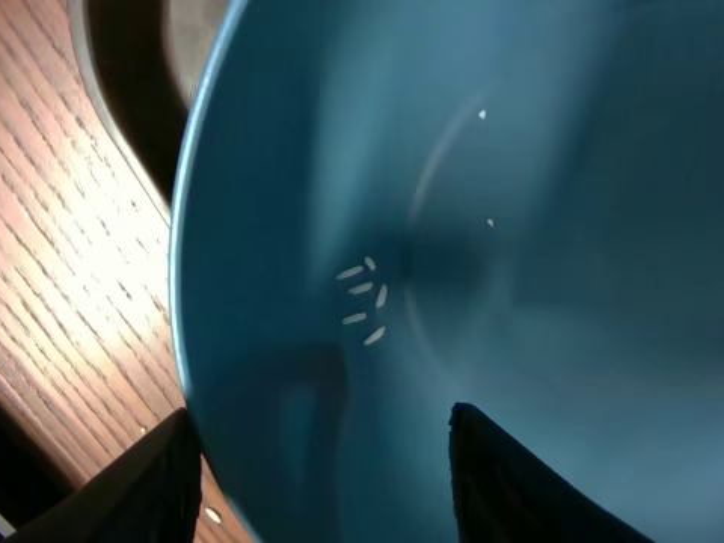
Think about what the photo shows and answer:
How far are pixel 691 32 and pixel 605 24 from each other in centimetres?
1.6

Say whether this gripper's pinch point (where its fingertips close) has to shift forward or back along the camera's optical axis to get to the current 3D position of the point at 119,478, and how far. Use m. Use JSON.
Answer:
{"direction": "back", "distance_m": 0.031}

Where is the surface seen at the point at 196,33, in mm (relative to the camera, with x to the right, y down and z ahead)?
(-38, -54, 108)

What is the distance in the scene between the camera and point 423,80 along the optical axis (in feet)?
0.317

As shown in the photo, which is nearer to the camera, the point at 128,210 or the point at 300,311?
the point at 300,311

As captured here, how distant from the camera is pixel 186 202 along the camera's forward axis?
0.071 meters

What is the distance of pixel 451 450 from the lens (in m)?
0.095

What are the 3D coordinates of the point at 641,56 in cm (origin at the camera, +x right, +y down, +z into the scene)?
(5.6, -4.3, 10.4)

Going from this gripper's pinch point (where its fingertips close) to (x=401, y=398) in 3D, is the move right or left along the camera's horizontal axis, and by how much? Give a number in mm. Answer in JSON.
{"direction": "right", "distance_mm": 19}

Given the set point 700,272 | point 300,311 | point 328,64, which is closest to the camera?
point 328,64

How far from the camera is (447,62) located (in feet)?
0.317

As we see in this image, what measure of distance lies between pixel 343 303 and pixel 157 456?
5.2 cm

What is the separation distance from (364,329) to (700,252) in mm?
80

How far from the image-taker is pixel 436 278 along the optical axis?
0.391 ft

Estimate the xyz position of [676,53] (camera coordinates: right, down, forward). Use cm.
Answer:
(6.3, -4.4, 10.3)

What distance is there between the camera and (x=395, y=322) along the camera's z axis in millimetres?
119

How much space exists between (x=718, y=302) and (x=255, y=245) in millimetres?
112

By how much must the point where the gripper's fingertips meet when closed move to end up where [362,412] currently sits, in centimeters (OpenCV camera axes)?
(0.9, -0.1, 2.2)

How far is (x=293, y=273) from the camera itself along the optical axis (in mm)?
98

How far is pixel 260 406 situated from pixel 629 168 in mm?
95

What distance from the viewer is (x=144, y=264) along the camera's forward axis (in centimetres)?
13.0

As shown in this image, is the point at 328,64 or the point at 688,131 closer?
the point at 328,64

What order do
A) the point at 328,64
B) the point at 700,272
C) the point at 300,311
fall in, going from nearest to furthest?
the point at 328,64, the point at 300,311, the point at 700,272

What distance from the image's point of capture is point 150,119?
0.109 metres

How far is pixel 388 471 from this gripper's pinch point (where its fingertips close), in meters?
0.032

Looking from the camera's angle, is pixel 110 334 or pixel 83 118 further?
pixel 110 334

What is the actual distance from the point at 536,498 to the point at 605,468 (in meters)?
0.088
